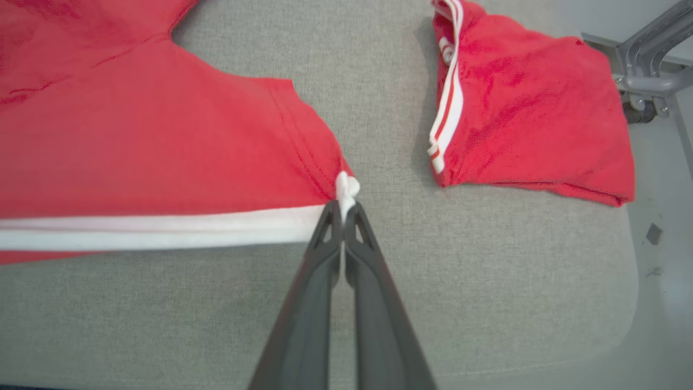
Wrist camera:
The range from the camera to the surface at 626,313 is 8 inches.
As far as I can tell, the surface at 58,240 is 7 inches from the camera.
From where the picture was taken, the surface at 171,27 is about 8 inches away.
The surface at 152,154 lies at roughly 7 inches from the camera.
